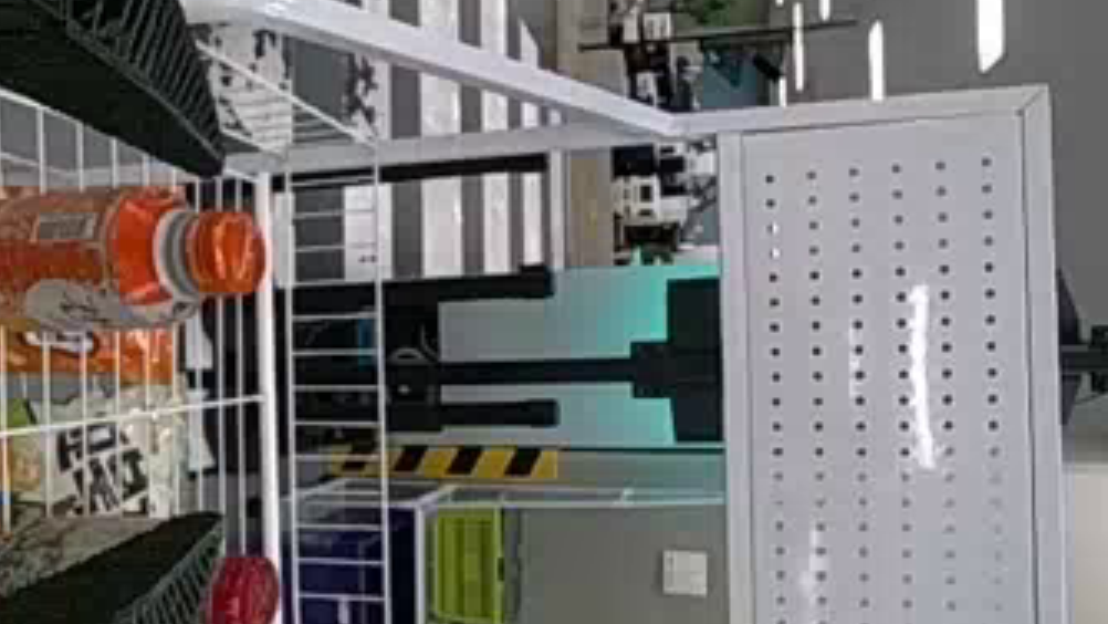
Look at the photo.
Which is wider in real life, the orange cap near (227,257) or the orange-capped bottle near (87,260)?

the orange-capped bottle

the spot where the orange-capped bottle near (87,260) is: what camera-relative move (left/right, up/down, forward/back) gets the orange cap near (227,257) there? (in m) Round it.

left by 0.06m, down by 0.00m, back by 0.01m

